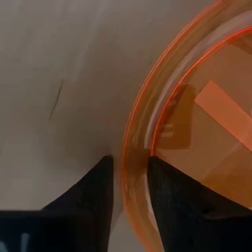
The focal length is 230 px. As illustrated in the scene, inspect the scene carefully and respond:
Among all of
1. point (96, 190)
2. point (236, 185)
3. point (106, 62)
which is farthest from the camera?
point (236, 185)

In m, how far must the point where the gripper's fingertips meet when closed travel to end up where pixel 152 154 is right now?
0.012

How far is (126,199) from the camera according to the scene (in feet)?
0.358

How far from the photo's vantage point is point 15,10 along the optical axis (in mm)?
78

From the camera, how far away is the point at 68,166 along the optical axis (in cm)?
10.2

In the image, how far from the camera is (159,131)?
10.2cm

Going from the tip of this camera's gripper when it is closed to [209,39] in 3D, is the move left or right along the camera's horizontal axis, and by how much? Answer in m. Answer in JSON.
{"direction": "right", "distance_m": 0.030}

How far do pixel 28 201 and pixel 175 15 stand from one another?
0.104m

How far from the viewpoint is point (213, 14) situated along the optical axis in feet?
0.299

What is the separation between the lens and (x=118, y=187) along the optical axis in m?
0.106

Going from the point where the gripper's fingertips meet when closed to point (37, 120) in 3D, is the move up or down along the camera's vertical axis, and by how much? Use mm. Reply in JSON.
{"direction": "up", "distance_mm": 23}

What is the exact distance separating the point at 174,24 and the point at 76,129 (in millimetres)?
58

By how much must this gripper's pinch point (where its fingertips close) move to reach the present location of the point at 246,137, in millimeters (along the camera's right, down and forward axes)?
(54, -15, 1)

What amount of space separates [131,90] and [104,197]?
0.046 m

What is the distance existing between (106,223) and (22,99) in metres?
0.057

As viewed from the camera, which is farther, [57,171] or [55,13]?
[57,171]

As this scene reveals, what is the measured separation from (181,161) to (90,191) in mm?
54

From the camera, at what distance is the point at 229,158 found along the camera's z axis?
11.2 cm

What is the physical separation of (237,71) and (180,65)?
2.6 cm

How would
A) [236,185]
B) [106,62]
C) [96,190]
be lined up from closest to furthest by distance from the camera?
[96,190] < [106,62] < [236,185]

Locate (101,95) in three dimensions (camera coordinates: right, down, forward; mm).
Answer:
(-10, -13, 94)

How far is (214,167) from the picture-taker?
0.112 meters

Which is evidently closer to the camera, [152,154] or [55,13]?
[55,13]

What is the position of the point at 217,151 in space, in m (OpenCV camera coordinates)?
(0.043, 0.012, 0.110)

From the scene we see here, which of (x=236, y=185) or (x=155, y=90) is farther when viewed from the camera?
(x=236, y=185)

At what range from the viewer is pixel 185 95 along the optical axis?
0.099 metres

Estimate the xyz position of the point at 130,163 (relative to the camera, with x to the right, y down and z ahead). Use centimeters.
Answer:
(0.2, 1.7, 10.4)
